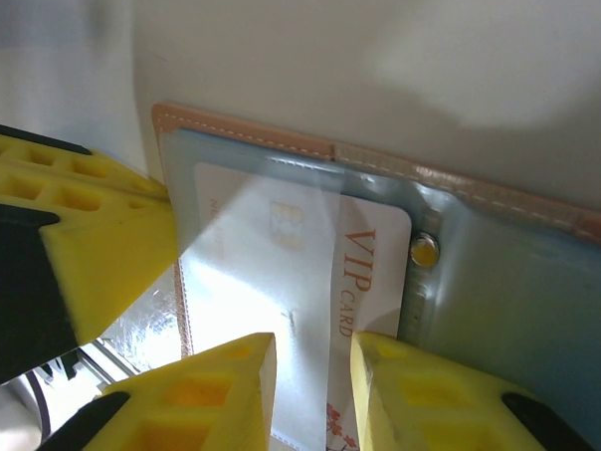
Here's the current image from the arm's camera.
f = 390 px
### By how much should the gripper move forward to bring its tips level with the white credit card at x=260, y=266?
Approximately 2 centimeters

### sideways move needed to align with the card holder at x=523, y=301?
4 centimeters to the right

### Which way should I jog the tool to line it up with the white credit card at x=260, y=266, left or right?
Left

